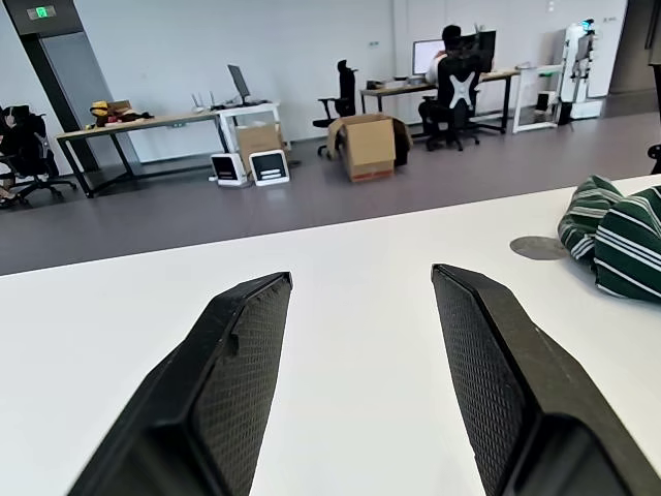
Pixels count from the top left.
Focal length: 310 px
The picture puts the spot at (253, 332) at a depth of 2.9 inches.
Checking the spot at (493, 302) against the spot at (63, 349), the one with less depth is the spot at (493, 302).
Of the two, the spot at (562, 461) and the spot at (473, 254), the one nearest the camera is the spot at (562, 461).
